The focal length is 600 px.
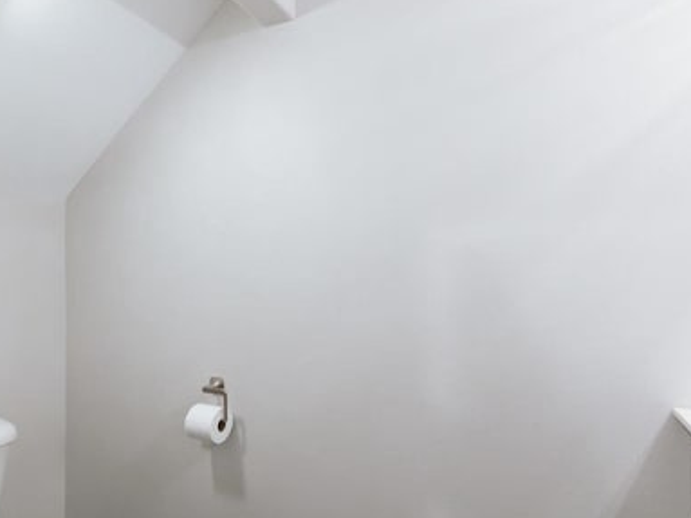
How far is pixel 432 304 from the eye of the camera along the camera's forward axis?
175cm

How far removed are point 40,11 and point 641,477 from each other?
2147 millimetres

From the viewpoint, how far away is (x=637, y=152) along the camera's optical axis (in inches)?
61.3

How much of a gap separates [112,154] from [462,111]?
138cm

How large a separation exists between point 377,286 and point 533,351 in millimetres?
477

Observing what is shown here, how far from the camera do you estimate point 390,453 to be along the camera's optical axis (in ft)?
5.92

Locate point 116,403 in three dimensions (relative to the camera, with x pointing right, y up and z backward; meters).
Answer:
(-0.88, -0.56, -2.29)

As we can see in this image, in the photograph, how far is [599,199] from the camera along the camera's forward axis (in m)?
1.59

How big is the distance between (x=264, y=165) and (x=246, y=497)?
1118 millimetres

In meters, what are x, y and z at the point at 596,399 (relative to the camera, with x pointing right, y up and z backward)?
(0.65, -0.37, -1.59)

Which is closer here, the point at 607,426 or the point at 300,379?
the point at 607,426

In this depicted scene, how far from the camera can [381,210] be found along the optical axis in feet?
5.98

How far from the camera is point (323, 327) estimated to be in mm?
1899

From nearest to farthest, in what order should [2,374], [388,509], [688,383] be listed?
[688,383] < [388,509] < [2,374]

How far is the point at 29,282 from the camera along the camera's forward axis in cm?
229

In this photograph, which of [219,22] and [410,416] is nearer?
[410,416]

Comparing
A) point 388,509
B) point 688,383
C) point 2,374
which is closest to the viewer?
point 688,383

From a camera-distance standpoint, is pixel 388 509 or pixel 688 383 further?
pixel 388 509

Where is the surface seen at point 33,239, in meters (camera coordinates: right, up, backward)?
(-1.22, 0.08, -2.31)

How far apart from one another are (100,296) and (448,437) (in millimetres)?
1441

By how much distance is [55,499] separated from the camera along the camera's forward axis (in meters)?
2.39

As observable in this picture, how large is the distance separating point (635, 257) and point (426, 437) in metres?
0.76

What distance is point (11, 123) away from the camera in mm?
1998
